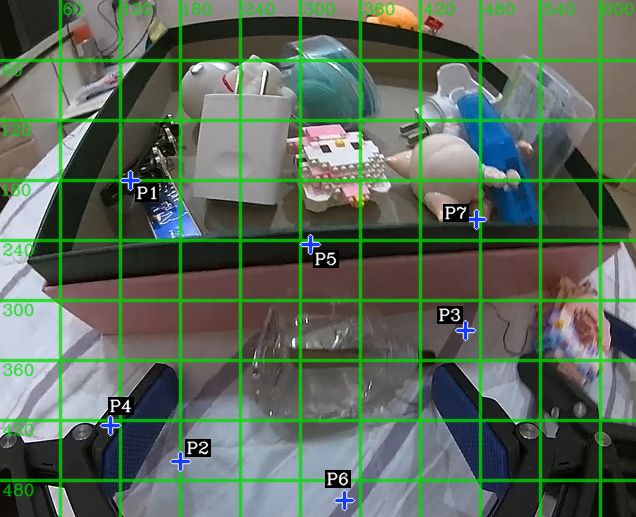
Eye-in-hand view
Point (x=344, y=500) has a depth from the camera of 84 millimeters.
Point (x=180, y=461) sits 84 millimeters from the camera.
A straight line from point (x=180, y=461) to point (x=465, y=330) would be 130 millimeters long.
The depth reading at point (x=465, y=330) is 126 millimeters.
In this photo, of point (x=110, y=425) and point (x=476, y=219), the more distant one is point (x=476, y=219).
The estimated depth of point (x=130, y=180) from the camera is 118 millimeters.
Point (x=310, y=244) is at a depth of 78 millimeters.
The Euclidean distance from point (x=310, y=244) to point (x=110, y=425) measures 75 millimeters.
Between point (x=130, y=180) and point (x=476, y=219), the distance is 176 millimeters.
